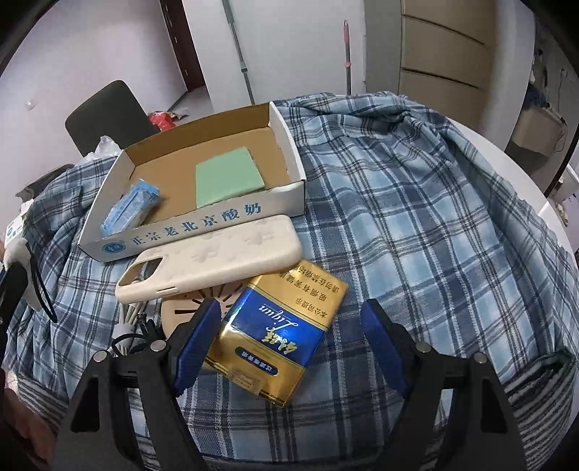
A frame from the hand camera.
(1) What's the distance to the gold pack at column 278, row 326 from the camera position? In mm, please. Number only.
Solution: 116
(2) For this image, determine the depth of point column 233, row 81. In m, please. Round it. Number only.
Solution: 1.01
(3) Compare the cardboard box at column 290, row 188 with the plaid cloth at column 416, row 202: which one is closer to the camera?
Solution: cardboard box
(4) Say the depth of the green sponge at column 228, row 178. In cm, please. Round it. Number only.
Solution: 22
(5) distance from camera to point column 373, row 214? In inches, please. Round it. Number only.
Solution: 7
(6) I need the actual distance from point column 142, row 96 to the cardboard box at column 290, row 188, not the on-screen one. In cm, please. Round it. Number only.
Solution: 304
